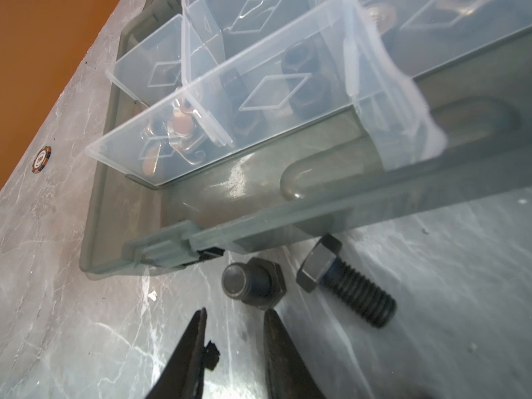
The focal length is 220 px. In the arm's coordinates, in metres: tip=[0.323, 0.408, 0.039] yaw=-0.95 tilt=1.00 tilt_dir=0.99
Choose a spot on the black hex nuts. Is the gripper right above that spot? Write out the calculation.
Black hex nuts: at (299, 62)
Where the gripper would land: (254, 318)
Gap right in the picture ≈ 0.045 m
Gap up in the picture ≈ 0.098 m
Picture right, in the arm's axes = (cos(yaw), sin(yaw)) = (cos(-0.95), sin(-0.95)) = (0.582, -0.813)
Picture up, in the arm's axes = (-sin(yaw), cos(yaw)) = (0.813, 0.582)
Move = gap right * picture right + gap up * picture up = 0.045 * (0.582, -0.813) + 0.098 * (0.813, 0.582) = (0.106, 0.020) m
Target = tip + move = (0.323, 0.408) + (0.106, 0.020) = (0.429, 0.428) m
Length of the move = sqrt(0.106^2 + 0.020^2) = 0.108 m
Lined up (within 0.02 m)? 0.108 >= 0.02, so no
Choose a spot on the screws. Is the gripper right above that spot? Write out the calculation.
Screws: at (254, 287)
Where the gripper would land: (254, 318)
Gap right in the picture ≈ 0.012 m
Gap up in the picture ≈ 0.012 m
Picture right, in the arm's axes = (cos(yaw), sin(yaw)) = (cos(-0.95), sin(-0.95)) = (0.582, -0.813)
Picture up, in the arm's axes = (-sin(yaw), cos(yaw)) = (0.813, 0.582)
Move = gap right * picture right + gap up * picture up = 0.012 * (0.582, -0.813) + 0.012 * (0.813, 0.582) = (0.017, -0.003) m
Target = tip + move = (0.323, 0.408) + (0.017, -0.003) = (0.340, 0.405) m
Length of the move = sqrt(0.017^2 + (-0.003)^2) = 0.017 m
Lined up (within 0.02 m)? 0.017 < 0.02, so yes
